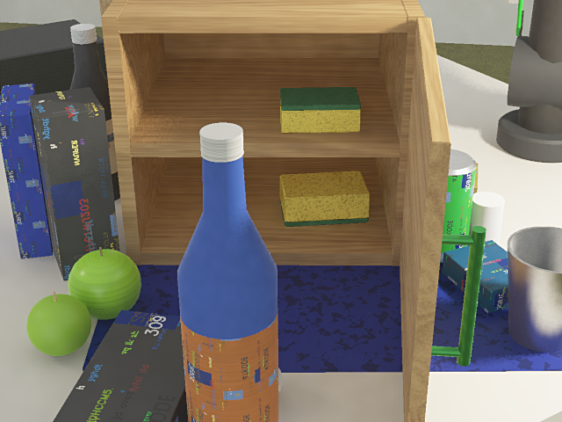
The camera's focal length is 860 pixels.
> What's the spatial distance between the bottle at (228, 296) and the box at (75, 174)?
Close to 0.372 m.
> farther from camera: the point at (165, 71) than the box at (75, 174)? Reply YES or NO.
YES
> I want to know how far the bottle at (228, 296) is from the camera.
Approximately 0.623 m.
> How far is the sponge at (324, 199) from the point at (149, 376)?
Straight line: 0.377 m.
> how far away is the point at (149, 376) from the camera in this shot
0.742 m or so.
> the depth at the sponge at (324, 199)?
It's roughly 1.042 m from the lens.
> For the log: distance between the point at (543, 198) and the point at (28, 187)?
I get 0.661 m.
